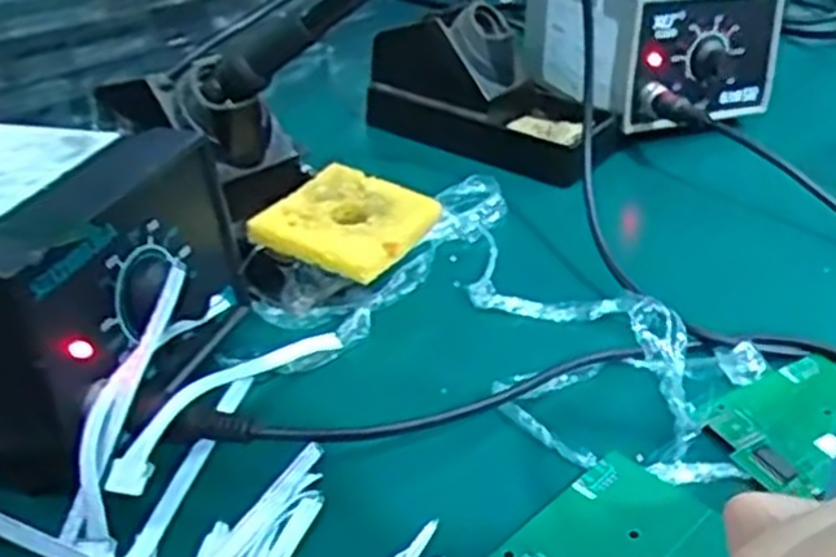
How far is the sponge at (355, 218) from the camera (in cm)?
40.6
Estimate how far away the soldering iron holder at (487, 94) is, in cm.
54.9
